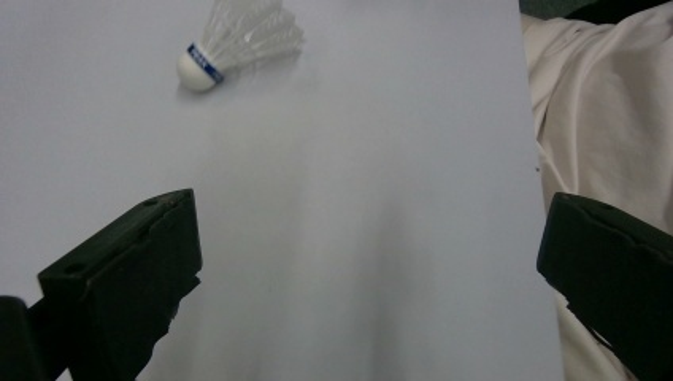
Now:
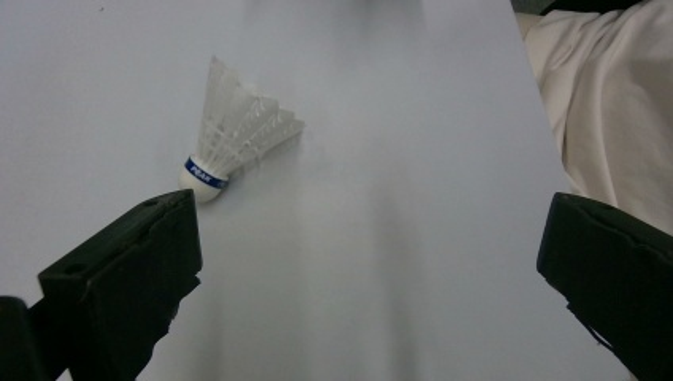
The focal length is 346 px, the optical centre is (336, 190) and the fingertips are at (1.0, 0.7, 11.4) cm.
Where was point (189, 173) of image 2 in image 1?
[189, 57]
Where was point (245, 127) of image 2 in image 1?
[259, 32]
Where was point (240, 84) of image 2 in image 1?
out of view
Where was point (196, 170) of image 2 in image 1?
[195, 53]
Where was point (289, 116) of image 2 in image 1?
[299, 33]
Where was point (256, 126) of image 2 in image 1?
[268, 33]
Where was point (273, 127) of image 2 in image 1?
[282, 39]
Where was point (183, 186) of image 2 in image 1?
[181, 71]
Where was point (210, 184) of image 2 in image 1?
[206, 70]
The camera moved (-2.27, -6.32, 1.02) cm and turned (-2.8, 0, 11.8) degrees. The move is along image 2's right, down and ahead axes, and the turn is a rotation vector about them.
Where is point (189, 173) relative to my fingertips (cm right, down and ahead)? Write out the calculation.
In image 1: (189, 57)
Lens distortion: small
With the camera's turn undone = (189, 57) rotated by (2.8, 0, -11.8) degrees = (160, 71)
Parallax in y = 71 - 173 = -102 px
Pixels from centre = 71 - 190 = -119 px
Depth = (focal length · move down - pixels from centre · move ahead) / parallax = (346 · (-6.32) - (-119) · 1.02) / (-102) = (-2186.72 - (-121.38)) / (-102) = -2065.34 / (-102) = 20.2 cm
Right of the camera = (x - centre x) · depth / focal length = (189 - 336) · 20.2 / 346 = -8.6 cm
Down from the camera = (y - centre y) · depth / focal length = (173 - 190) · 20.2 / 346 = -1.0 cm
Offset = (right, down, depth) - fingertips = (-8.6, -1.0, 20.2) - (1.0, 0.7, 11.4) = (-9.6, -1.7, 8.8) cm
Between the fingers? no
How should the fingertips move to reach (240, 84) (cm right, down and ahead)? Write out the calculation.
In image 1: out of view, so can't triangulate
Depth ≈ 17.6 cm
Right of the camera = (x - centre x) · depth / focal length = (240 - 336) · 17.6 / 346 = -4.9 cm
Down from the camera = (y - centre y) · depth / focal length = (84 - 190) · 17.6 / 346 = -5.4 cm
Offset = (right, down, depth) - fingertips = (-4.9, -5.4, 17.6) - (1.0, 0.7, 11.4) = (-5.9, -6.1, 6.2) cm
Between the fingers? no
